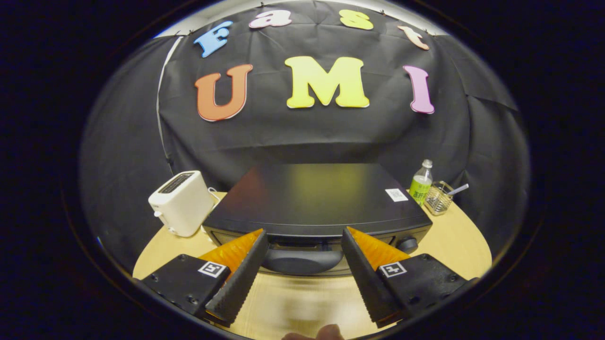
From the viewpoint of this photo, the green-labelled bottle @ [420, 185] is 33 cm away.
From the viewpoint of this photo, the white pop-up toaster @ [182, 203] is 32 cm away.
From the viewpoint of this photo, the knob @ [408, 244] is 16 cm away.
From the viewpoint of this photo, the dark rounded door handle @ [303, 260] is 13 cm away.
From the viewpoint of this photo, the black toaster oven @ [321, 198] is 22 cm away.
